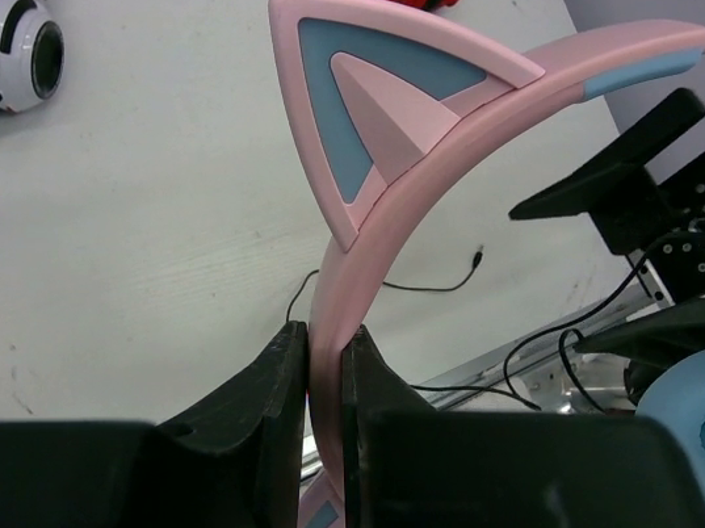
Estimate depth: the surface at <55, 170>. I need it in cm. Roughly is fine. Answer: ~47 cm
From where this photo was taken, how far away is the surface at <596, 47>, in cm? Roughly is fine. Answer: ~10 cm
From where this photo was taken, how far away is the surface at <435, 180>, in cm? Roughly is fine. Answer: ~10 cm
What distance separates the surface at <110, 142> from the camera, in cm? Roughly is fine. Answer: ~49 cm
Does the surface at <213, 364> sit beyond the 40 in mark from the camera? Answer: nope
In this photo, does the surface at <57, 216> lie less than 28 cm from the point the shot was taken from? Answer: nope
